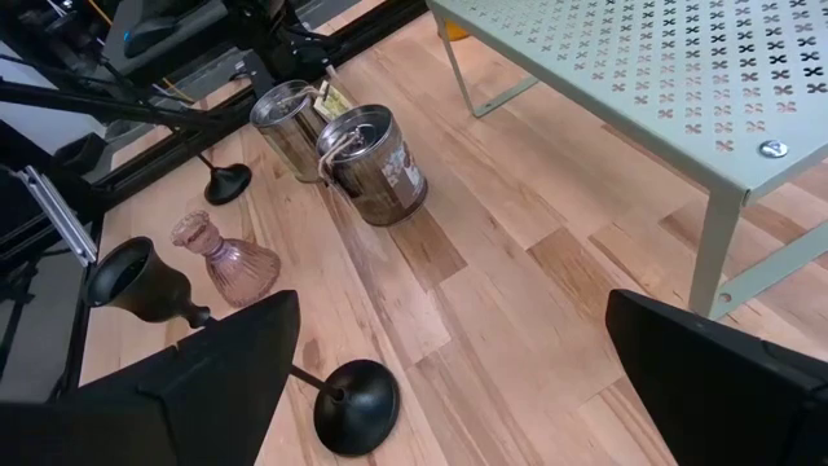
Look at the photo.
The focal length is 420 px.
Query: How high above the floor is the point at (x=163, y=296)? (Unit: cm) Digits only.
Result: 18.7
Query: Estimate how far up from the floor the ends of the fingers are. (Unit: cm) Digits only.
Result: 19.9
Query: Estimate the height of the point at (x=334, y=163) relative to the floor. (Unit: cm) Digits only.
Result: 8.9
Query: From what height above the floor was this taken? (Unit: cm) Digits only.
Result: 29.4
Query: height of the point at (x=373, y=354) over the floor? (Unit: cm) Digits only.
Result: 0.0
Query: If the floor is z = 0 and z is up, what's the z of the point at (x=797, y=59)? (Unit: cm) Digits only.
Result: 13.7
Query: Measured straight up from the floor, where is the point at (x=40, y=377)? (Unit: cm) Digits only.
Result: 0.0
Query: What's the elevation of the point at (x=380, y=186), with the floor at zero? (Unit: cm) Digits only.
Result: 5.2
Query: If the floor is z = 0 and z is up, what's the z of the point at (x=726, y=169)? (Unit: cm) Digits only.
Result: 13.8
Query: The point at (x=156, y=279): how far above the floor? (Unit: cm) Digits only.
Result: 19.4
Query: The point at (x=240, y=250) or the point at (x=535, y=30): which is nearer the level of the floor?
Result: point at (x=240, y=250)
